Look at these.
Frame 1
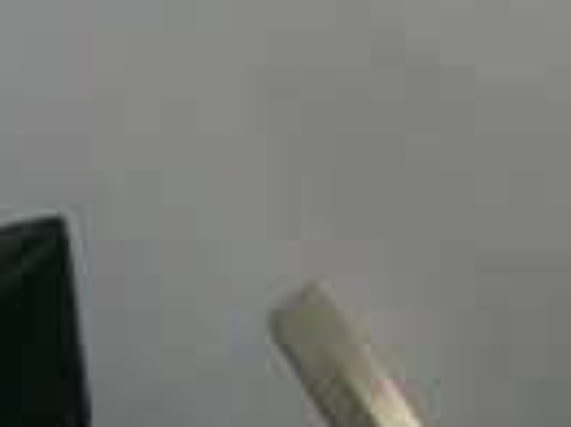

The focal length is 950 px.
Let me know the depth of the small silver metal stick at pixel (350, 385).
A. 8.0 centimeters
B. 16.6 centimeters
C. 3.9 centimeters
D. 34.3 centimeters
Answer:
B
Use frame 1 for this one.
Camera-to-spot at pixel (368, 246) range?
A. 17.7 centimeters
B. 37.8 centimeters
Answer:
A
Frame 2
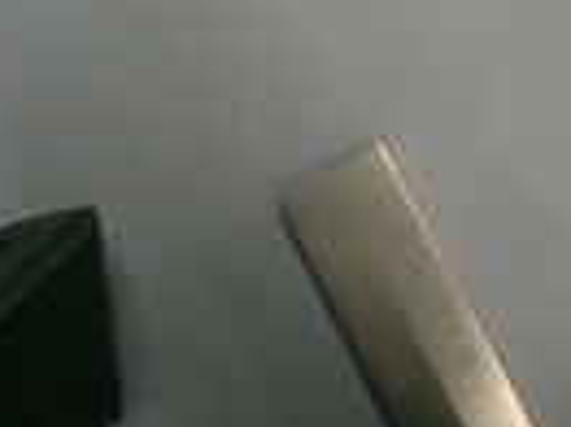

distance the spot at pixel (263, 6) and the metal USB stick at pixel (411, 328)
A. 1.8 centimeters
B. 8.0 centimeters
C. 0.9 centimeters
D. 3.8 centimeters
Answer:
D
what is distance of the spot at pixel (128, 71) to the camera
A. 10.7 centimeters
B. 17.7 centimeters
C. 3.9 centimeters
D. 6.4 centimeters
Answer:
A
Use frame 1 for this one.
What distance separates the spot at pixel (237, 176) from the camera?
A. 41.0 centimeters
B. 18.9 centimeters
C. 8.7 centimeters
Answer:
B
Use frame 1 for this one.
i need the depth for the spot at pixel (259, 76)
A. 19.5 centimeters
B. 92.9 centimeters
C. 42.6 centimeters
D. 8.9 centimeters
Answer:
A
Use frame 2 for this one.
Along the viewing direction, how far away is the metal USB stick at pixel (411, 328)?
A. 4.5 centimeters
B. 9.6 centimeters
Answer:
B
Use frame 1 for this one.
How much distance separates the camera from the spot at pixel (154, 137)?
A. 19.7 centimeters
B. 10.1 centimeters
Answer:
A
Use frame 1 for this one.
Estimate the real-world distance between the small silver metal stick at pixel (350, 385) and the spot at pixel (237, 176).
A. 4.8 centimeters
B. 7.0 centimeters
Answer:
A
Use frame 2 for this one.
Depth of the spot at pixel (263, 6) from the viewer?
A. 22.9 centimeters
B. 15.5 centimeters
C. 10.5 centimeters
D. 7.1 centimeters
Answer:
C
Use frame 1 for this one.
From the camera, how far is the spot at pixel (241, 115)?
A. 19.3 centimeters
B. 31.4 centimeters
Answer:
A
